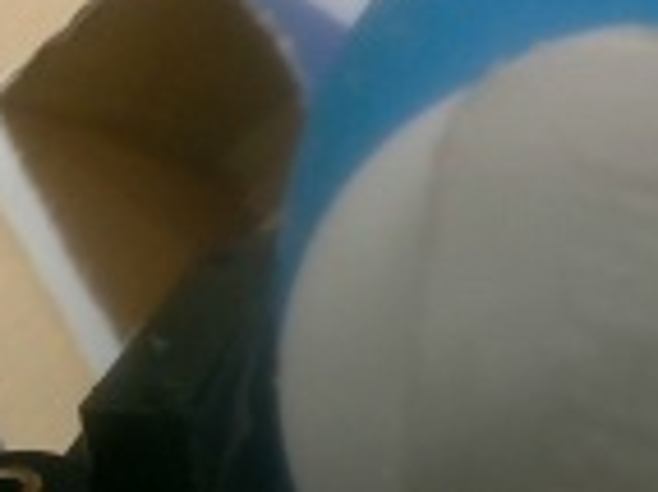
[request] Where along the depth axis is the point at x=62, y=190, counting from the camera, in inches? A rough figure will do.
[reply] 14 in or so.
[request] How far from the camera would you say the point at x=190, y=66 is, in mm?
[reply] About 413 mm.
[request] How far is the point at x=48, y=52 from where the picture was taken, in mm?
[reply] I'd estimate 356 mm.
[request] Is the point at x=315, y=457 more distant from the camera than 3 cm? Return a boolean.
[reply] True
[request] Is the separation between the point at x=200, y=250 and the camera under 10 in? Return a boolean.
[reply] False
